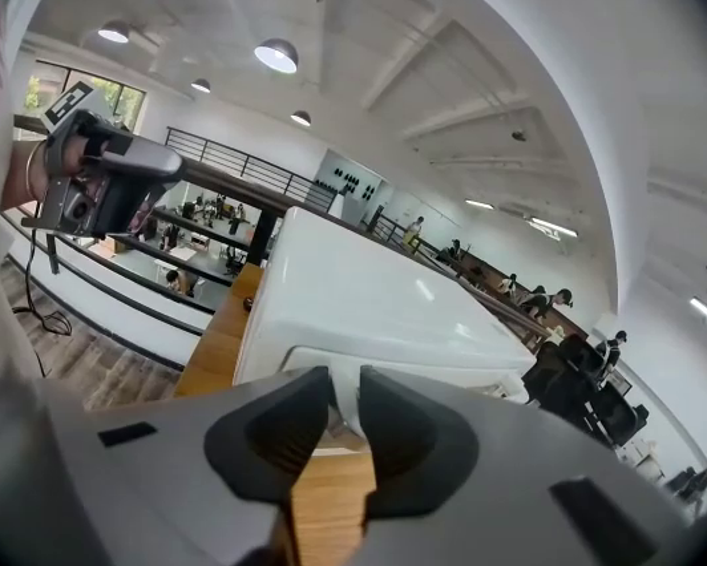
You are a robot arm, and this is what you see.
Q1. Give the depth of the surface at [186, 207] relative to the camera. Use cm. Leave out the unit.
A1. 502

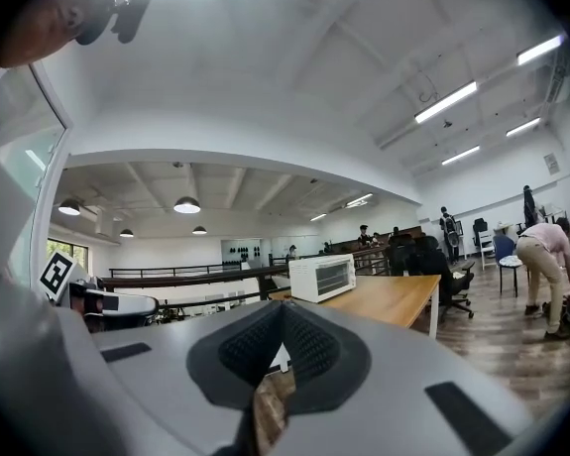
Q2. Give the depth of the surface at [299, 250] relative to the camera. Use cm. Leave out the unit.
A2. 681

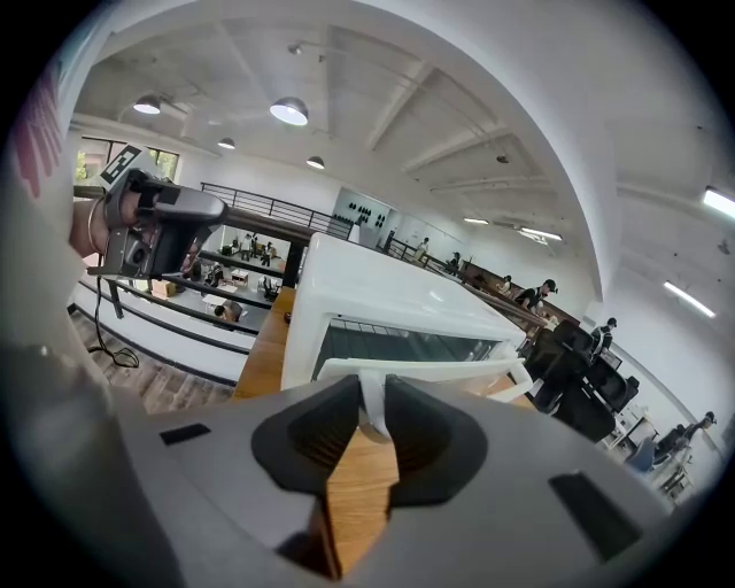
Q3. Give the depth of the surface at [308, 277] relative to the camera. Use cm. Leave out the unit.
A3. 14

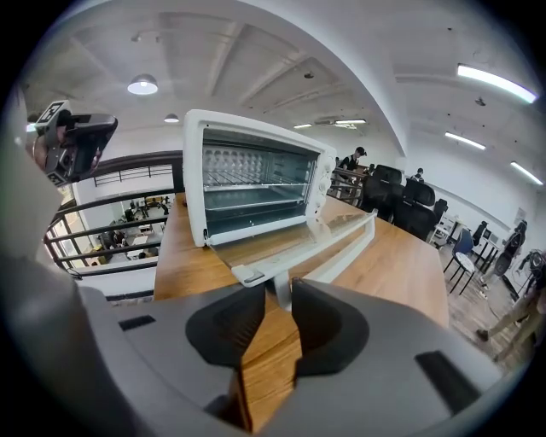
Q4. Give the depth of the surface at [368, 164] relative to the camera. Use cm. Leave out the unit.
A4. 415

